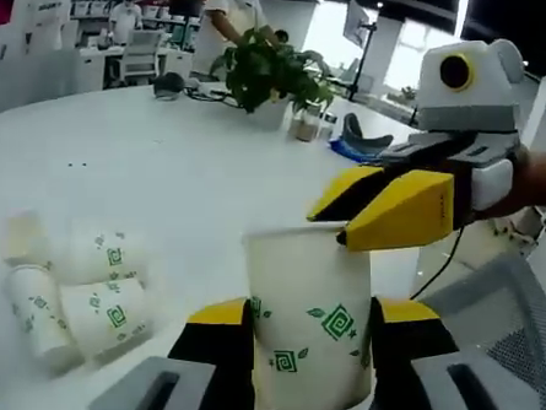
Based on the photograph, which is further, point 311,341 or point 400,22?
point 400,22

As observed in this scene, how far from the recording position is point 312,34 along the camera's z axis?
499.0cm

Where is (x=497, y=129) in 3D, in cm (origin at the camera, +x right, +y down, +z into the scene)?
(14.3, -4.5, 11.5)

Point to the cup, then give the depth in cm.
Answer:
[309, 319], 9.2 cm

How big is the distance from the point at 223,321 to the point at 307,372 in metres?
0.039

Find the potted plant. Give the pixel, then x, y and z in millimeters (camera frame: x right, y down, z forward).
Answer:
(266, 68), at (-26, -372, 645)

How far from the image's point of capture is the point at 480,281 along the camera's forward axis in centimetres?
23.4

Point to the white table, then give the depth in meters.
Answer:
[180, 166], 0.511 meters

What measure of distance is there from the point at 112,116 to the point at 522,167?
0.896 metres

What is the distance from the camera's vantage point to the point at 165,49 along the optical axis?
2494 millimetres

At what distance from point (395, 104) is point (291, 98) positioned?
2.914m

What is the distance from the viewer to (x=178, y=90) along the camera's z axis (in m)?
0.872

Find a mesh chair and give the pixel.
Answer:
[512,313]

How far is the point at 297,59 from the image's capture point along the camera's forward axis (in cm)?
68.2

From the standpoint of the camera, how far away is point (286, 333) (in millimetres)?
93

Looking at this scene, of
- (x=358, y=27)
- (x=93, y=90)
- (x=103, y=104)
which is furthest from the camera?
(x=93, y=90)

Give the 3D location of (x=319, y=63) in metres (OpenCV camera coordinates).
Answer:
(0.134, -0.433, 0.705)

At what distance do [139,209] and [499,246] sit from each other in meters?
3.132

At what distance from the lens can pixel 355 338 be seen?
0.306 feet

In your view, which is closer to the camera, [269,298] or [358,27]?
[269,298]

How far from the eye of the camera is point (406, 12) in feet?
12.228
